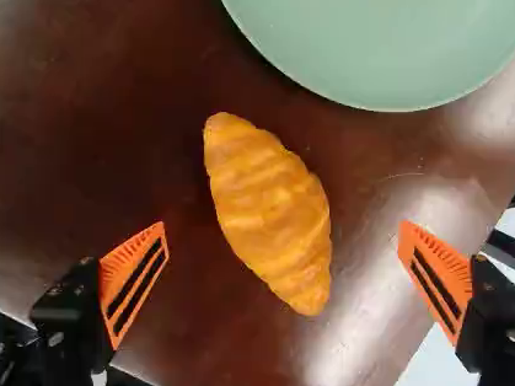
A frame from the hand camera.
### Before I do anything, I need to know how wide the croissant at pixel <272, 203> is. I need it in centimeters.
6.3 cm

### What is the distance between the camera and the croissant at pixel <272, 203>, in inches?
6.4 in

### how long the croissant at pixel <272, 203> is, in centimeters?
13.7 cm

